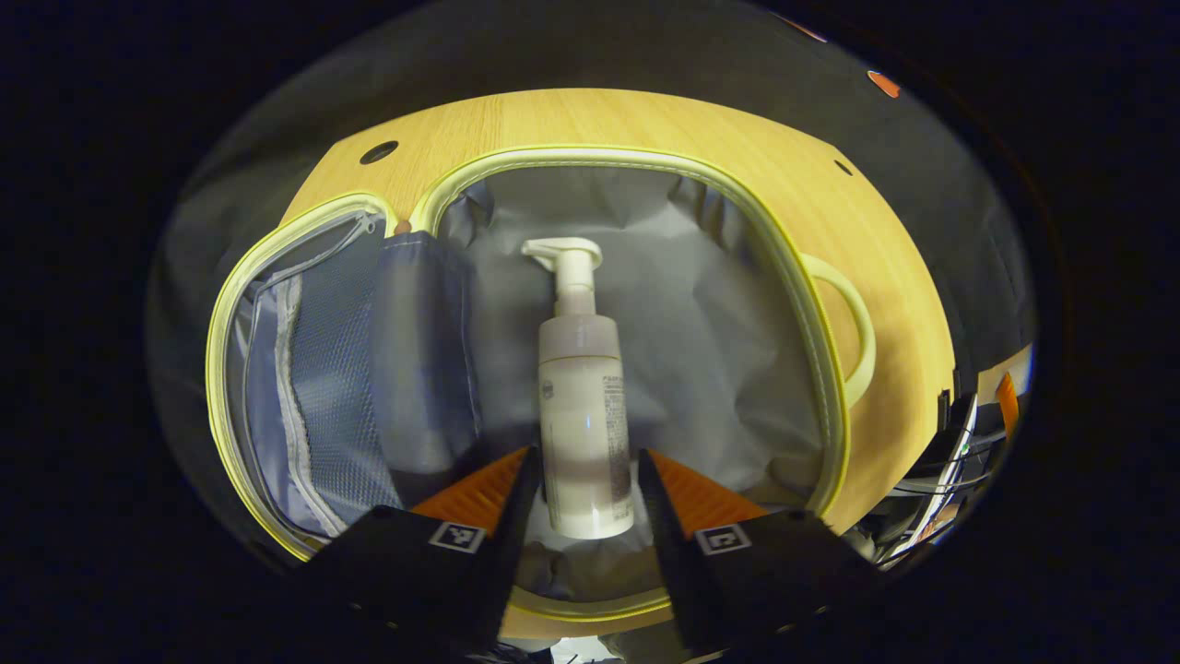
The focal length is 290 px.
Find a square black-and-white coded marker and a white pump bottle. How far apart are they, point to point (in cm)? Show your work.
Square black-and-white coded marker: pixel (456, 536), depth ~ 5.8 cm
White pump bottle: pixel (579, 370), depth ~ 13.6 cm
Difference in the image plane ~ 5.6 cm
Depth difference = 13.6 - 5.8 = 7.8 cm
Total distance = sqrt(difference in the image plane**2 + depth difference**2) = sqrt(5.6**2 + 7.8**2) = 9.6 cm
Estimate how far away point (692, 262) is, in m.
0.207
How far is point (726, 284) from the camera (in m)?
0.196
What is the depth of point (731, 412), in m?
0.193
